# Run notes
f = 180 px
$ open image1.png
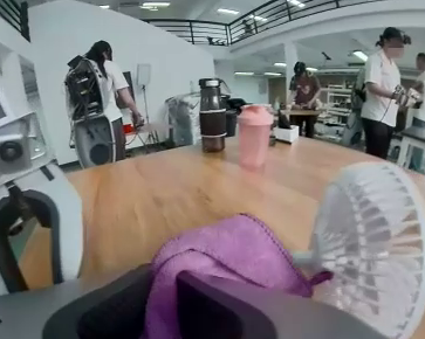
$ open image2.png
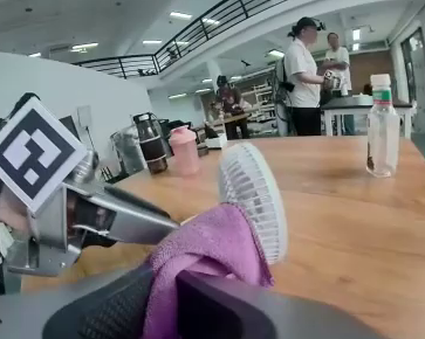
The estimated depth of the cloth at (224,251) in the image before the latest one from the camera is 0.11 m.
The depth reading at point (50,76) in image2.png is 2.30 m.
